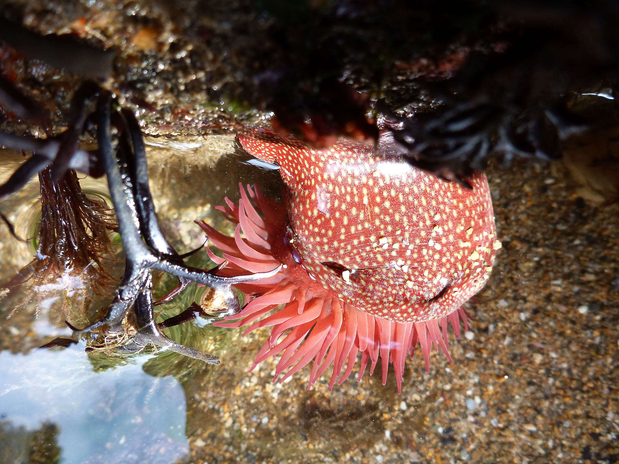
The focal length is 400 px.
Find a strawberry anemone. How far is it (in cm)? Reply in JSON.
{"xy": [310, 304], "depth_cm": 9.3}
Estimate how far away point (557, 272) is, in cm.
11.0
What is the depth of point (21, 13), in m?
0.05
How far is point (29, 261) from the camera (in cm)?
10.3
